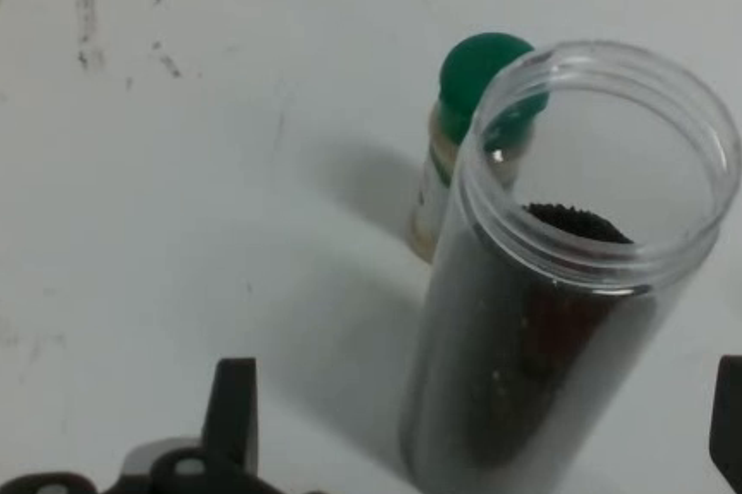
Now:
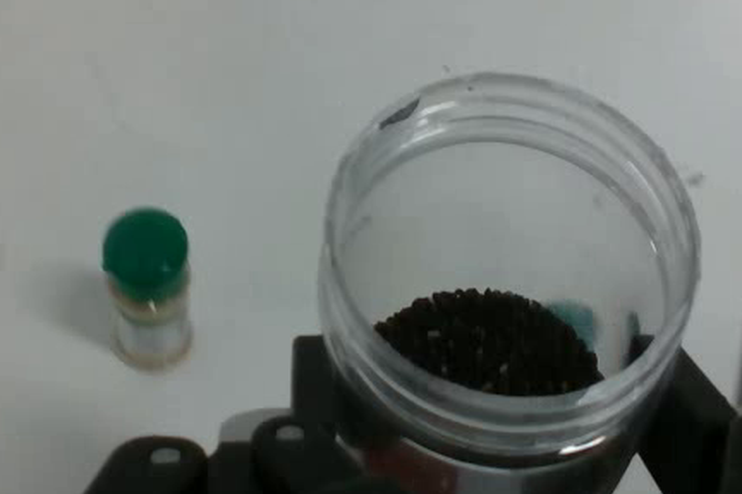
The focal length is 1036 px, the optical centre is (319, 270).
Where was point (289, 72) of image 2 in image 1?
out of view
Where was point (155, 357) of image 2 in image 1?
hidden
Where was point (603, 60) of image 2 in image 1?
out of view
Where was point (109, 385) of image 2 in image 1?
[398, 275]
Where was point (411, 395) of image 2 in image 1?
moved
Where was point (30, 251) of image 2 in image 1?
[314, 119]
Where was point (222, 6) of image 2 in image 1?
out of view
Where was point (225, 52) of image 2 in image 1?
out of view
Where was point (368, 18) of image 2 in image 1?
out of view
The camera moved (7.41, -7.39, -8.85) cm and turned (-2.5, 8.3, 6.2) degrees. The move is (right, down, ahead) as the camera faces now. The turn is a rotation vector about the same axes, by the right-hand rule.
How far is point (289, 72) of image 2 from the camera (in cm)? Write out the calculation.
Same point in image 1: out of view, so can't triangulate
Estimated depth ≈ 62.3 cm
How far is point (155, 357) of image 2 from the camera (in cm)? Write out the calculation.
Same point in image 1: hidden, so can't triangulate
Estimated depth ≈ 51.0 cm
